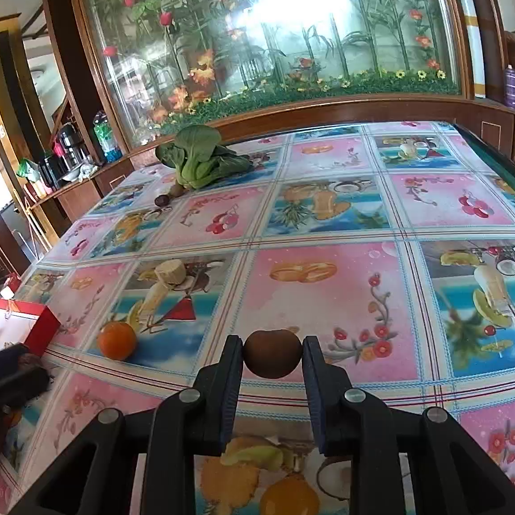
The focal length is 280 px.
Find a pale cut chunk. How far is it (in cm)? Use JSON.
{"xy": [170, 273], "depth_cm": 22.9}
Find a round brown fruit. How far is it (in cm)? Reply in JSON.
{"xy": [273, 354], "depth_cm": 11.1}
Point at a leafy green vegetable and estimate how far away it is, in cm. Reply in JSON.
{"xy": [199, 158], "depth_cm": 38.1}
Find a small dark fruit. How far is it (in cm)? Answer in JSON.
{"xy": [162, 200], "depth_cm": 39.0}
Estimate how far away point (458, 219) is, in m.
0.22
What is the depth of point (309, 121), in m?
1.05
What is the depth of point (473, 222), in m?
0.21
